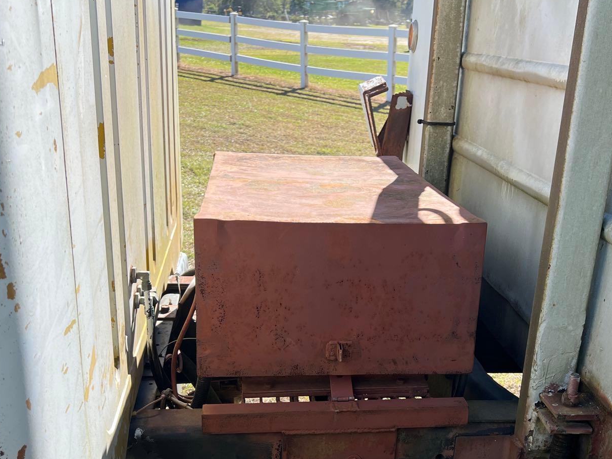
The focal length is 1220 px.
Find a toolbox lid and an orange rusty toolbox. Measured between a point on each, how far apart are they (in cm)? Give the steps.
Toolbox lid: at (323, 190), depth ≈ 253.9 cm
Orange rusty toolbox: at (333, 268), depth ≈ 222.9 cm
Difference across the image ≈ 18.4 cm
Depth difference = 253.9 - 222.9 = 31.0 cm
Distance = sqrt(difference across the image^2 + depth difference^2) = sqrt(18.4^2 + 31.0^2) = 36.0 cm
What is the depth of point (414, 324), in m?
2.302
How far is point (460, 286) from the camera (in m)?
2.297
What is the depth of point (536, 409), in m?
2.283
